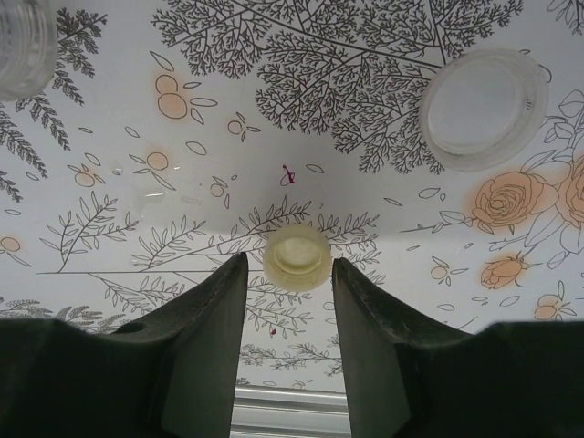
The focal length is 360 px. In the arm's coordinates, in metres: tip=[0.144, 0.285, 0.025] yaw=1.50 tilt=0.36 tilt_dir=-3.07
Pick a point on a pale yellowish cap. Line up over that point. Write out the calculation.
Pale yellowish cap: at (297, 257)
Going straight down, the gripper lands at: (291, 246)
Offset right in the image ~ 0.002 m
Offset up in the image ~ -0.007 m
Image right, in the arm's axes = (cos(yaw), sin(yaw)) = (cos(1.50), sin(1.50)) = (0.071, 0.997)
Image up, in the arm's axes = (-sin(yaw), cos(yaw)) = (-0.997, 0.071)
Move = offset right * image right + offset up * image up = 0.002 * (0.071, 0.997) + (-0.007) * (-0.997, 0.071) = (0.007, 0.001) m
New position = tip + move = (0.144, 0.285) + (0.007, 0.001) = (0.151, 0.286) m
Distance to move = sqrt(0.007**2 + 0.001**2) = 0.007 m
Lined up to begin with (within 0.02 m)? 0.007 < 0.02, so yes
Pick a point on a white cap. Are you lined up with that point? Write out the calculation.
White cap: at (484, 108)
Going straight down, the gripper lands at: (291, 246)
Offset right in the image ~ 0.070 m
Offset up in the image ~ 0.061 m
Image right, in the arm's axes = (cos(yaw), sin(yaw)) = (cos(1.50), sin(1.50)) = (0.071, 0.997)
Image up, in the arm's axes = (-sin(yaw), cos(yaw)) = (-0.997, 0.071)
Move = offset right * image right + offset up * image up = 0.070 * (0.071, 0.997) + 0.061 * (-0.997, 0.071) = (-0.056, 0.074) m
New position = tip + move = (0.144, 0.285) + (-0.056, 0.074) = (0.088, 0.359) m
Distance to move = sqrt((-0.056)**2 + 0.074**2) = 0.093 m
Lined up (within 0.02 m)? 0.093 >= 0.02, so no
